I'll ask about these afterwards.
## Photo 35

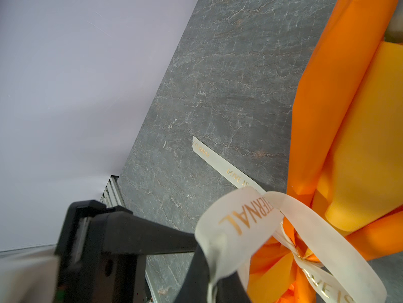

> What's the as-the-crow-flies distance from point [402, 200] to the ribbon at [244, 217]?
Approx. 5.1 in
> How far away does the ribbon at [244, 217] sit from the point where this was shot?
Approx. 3.2 in
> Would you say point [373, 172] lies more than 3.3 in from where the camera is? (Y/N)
Y
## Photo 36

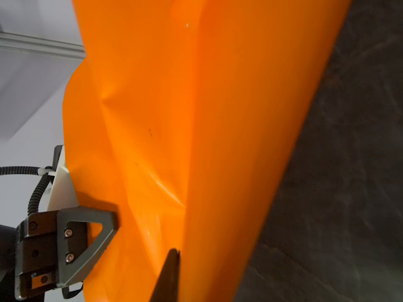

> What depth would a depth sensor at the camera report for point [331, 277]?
Approx. 4.5 in
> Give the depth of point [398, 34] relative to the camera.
Approx. 3.4 in
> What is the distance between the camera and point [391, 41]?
Approx. 3.5 in
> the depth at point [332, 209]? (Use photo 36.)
Approx. 4.4 in
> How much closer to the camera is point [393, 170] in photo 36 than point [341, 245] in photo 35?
1.3 in
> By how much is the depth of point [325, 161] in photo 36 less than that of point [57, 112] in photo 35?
14.9 in
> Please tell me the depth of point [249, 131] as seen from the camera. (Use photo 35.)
Approx. 11.4 in
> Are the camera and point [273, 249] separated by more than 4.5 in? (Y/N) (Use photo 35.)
Y
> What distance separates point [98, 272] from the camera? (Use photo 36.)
Approx. 7.5 in
